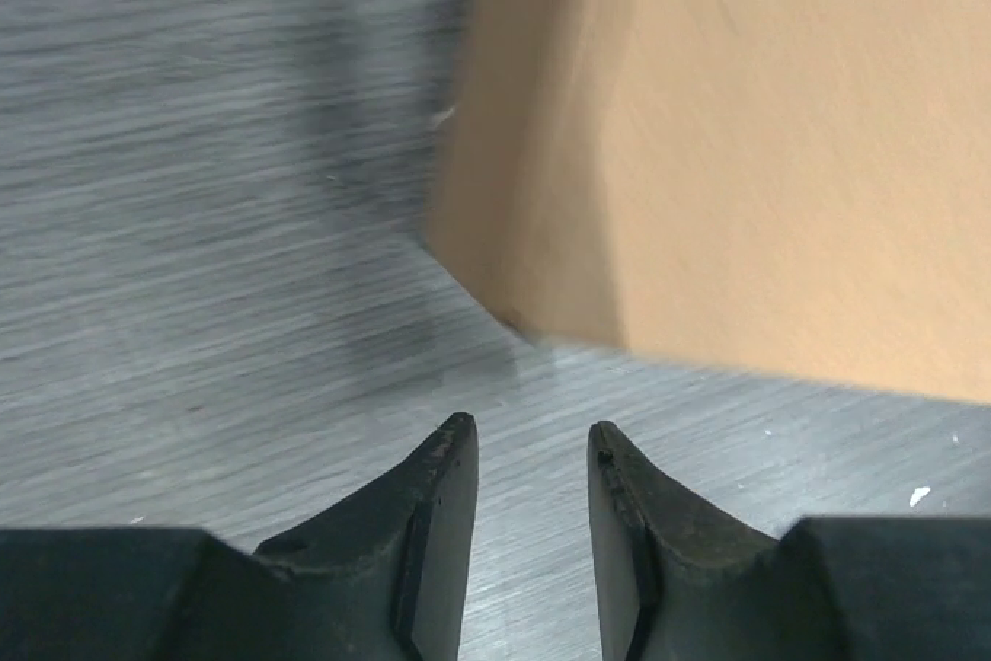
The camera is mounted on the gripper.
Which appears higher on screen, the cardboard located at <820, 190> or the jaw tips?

the cardboard located at <820, 190>

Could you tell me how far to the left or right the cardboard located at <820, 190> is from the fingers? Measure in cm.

4.9 centimeters to the right

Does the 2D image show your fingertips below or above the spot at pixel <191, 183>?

below

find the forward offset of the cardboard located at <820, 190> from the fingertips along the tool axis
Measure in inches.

0.2 inches

